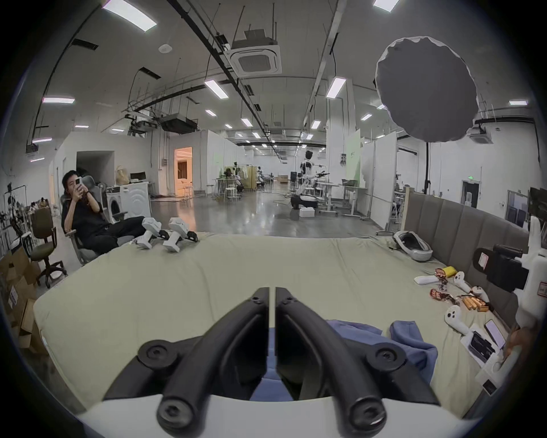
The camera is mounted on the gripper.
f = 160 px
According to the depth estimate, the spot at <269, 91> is 5.43 metres from the camera.
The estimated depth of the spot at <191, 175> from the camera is 6.57 metres.
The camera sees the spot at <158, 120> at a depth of 4.72 metres.
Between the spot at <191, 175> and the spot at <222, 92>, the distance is 4.06 metres.
